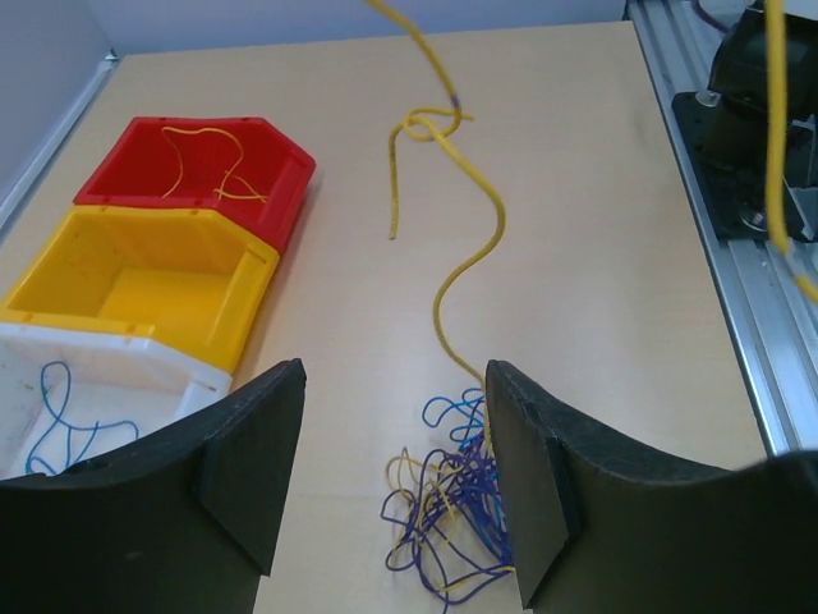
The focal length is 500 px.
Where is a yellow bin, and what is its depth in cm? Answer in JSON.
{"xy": [177, 278], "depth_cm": 46.7}
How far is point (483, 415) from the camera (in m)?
0.37
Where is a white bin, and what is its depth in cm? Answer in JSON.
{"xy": [137, 380], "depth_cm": 38.8}
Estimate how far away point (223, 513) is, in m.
0.09
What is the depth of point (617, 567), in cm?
6.0
